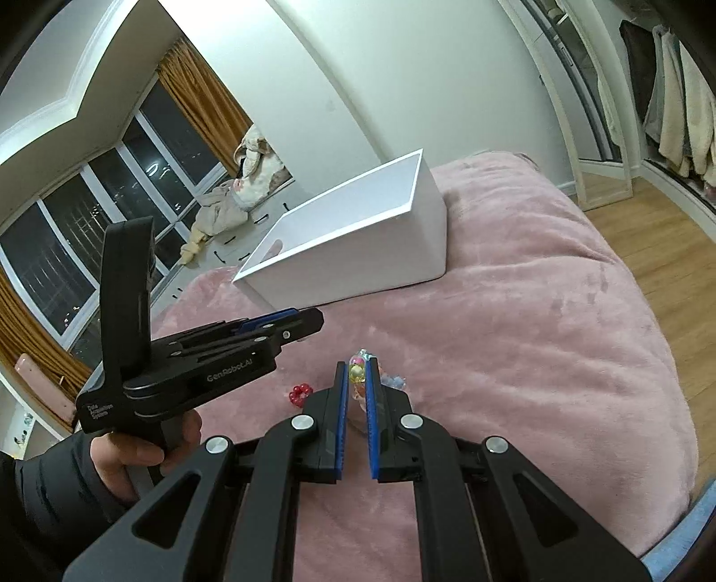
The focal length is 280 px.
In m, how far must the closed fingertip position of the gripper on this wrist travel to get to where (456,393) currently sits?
0.109

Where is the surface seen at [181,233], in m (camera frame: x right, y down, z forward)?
(-2.000, -0.734, 2.629)

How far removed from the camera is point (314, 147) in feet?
3.413

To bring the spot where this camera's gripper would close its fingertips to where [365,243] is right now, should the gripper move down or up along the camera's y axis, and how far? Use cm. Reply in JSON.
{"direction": "up", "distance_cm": 9.4}

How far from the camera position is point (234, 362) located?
12.5 centimetres

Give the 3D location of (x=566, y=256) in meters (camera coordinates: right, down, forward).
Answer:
(0.203, -0.040, 0.207)

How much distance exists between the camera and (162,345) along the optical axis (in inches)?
5.38

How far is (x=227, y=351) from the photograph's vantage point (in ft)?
0.425

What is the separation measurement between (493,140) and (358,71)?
67.1 cm

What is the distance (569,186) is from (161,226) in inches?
142.34

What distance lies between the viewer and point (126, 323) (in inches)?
3.97

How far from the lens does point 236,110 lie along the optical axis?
159.6 centimetres

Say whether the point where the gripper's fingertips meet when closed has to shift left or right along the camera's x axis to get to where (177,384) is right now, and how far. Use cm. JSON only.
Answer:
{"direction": "left", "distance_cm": 8.3}

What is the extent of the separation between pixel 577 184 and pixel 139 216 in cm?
386.4

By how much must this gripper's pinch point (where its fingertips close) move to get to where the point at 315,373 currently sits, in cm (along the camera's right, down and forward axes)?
(-5.0, 5.4, 18.8)

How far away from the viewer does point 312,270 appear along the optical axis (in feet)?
1.156

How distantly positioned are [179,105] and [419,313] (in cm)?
254.8

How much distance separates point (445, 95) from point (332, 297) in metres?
1.083

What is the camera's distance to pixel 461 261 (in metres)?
0.298

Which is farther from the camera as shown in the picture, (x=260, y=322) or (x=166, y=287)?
(x=166, y=287)

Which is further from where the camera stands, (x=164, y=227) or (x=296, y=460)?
(x=164, y=227)

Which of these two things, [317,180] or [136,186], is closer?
[317,180]

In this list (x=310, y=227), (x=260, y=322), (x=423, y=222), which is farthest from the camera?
(x=310, y=227)

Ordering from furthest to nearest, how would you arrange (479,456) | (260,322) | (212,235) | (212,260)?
(212,260) > (212,235) > (260,322) > (479,456)

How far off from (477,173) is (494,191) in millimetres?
104

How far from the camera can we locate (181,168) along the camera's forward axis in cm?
208.3

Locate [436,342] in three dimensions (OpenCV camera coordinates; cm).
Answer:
(7.4, 4.2, 24.6)
